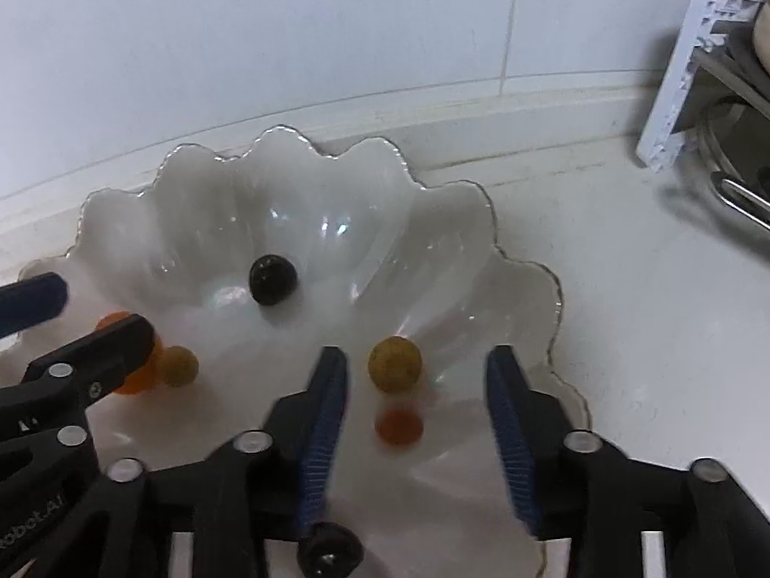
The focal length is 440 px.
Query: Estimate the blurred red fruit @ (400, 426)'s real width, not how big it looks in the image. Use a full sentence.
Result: The width across the blurred red fruit @ (400, 426) works out to 23 mm.
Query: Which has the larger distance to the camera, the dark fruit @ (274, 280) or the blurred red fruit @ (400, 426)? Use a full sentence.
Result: From the camera's viewpoint, the farther of the dark fruit @ (274, 280) and the blurred red fruit @ (400, 426) is the dark fruit.
